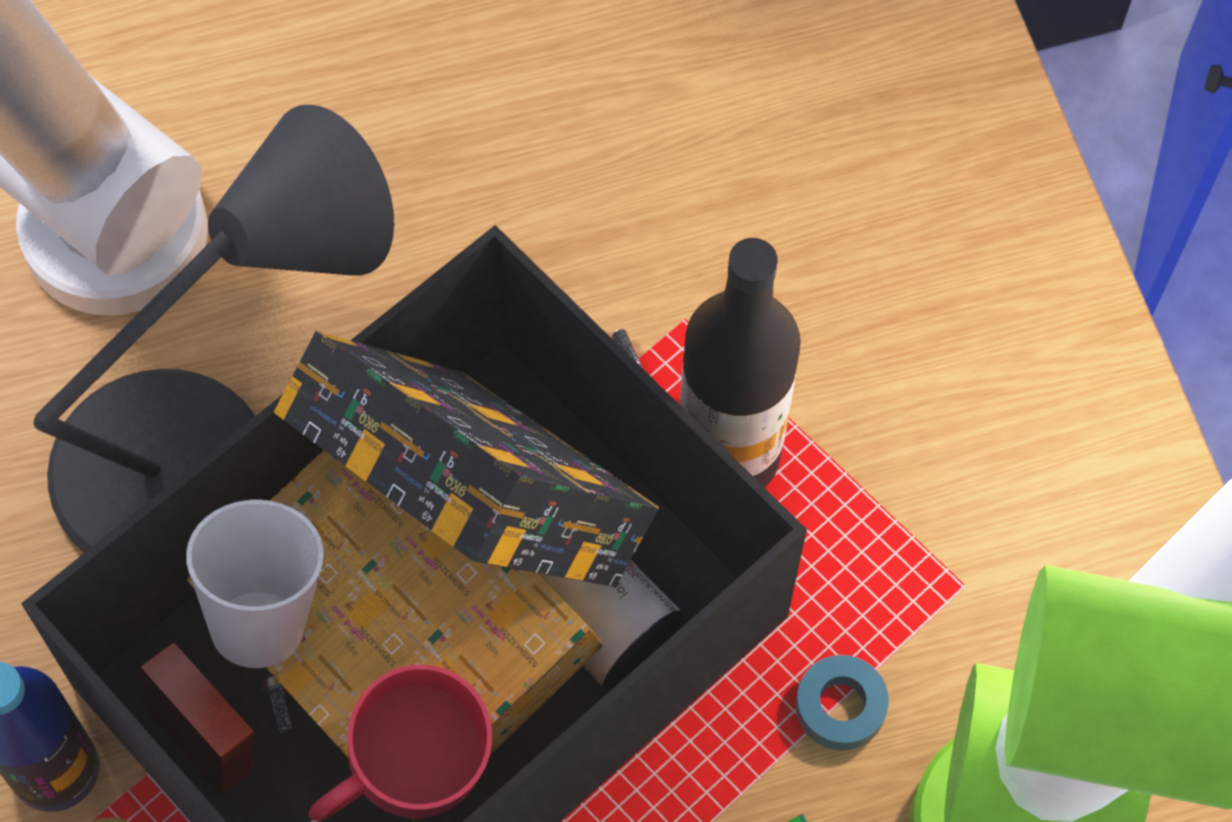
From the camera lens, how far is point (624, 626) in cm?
166.5

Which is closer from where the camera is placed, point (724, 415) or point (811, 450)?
point (724, 415)

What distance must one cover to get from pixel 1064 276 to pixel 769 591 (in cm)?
38.7

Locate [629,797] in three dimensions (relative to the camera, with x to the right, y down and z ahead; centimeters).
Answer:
(0.9, 26.3, 169.6)

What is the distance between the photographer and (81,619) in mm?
1638

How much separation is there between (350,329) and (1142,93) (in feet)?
4.871

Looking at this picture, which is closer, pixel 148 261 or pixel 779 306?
pixel 779 306

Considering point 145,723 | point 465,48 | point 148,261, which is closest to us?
point 145,723

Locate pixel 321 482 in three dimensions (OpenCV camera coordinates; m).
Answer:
(-0.197, 0.048, 1.668)

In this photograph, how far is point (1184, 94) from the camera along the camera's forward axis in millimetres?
2856

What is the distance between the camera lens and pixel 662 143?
1905mm

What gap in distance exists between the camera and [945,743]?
5.622 ft

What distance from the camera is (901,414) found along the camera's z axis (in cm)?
181.5

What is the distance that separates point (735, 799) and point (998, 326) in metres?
0.412

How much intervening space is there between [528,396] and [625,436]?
0.101 meters

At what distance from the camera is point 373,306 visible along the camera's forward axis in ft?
6.057

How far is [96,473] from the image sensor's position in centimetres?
177.0

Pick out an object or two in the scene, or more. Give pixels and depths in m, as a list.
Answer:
- cup (255, 574): 1.634 m
- bottle (743, 362): 1.597 m
